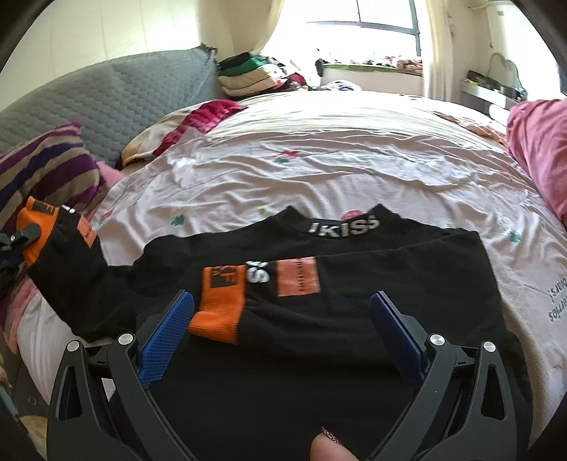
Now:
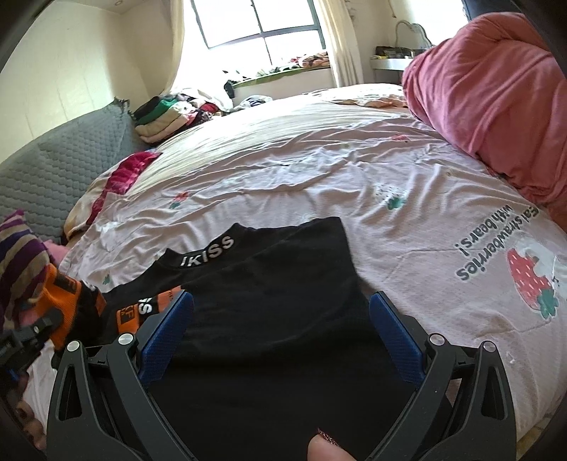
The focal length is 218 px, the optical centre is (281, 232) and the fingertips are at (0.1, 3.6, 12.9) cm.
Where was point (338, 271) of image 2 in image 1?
[489, 287]
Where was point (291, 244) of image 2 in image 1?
[448, 247]
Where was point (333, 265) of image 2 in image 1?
[485, 280]
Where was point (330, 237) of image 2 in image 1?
[478, 251]
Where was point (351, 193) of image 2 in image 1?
[480, 214]
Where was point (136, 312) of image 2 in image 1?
[240, 278]
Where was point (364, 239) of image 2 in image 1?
[495, 262]
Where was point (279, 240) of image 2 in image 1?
[433, 238]
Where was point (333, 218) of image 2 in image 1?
[476, 233]
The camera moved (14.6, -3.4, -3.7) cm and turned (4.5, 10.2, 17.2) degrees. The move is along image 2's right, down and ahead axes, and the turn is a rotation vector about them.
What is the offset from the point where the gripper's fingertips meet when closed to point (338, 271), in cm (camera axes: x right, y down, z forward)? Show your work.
Match in image 1: (489, 287)
Lens distortion: too large to triangulate
Estimated depth ≈ 22.1 cm
Right of the camera ≈ 6.0 cm
Down from the camera ≈ 4.1 cm
From the fingertips = (right, down, depth) - fingertips = (6.0, 4.1, 22.1) - (0.1, 3.6, 12.9) = (5.9, 0.5, 9.2) cm
Between the fingers? no
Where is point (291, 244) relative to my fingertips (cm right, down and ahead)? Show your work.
Match in image 1: (448, 247)
Lens distortion: too large to triangulate
Estimated depth ≈ 27.0 cm
Right of the camera = (x - centre x) * depth / focal length = (291 - 281) * 27.0 / 218 = 1.2 cm
Down from the camera = (y - centre y) * depth / focal length = (244 - 232) * 27.0 / 218 = 1.5 cm
From the fingertips = (right, down, depth) - fingertips = (1.2, 1.5, 27.0) - (0.1, 3.6, 12.9) = (1.1, -2.1, 14.1) cm
Between the fingers? no
